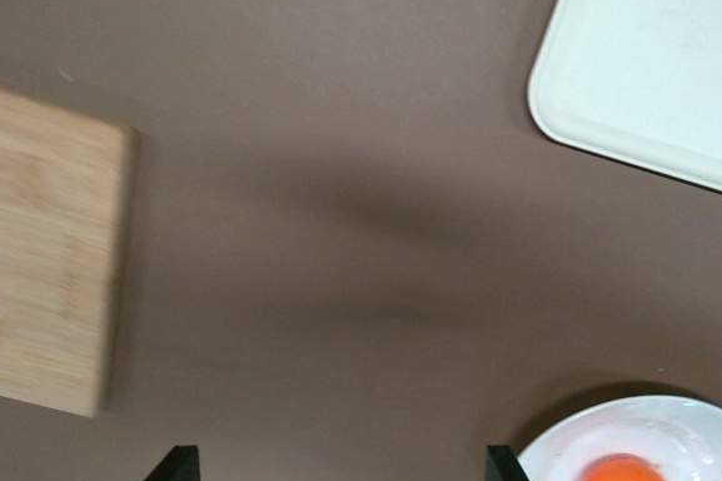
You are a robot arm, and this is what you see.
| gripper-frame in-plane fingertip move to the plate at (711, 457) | Right by 0.30 m; down by 0.12 m. |
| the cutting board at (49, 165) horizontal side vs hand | Left. |
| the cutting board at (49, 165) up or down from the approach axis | Up. |
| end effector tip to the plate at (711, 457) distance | 0.40 m. |
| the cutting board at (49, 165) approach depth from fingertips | 0.17 m. |
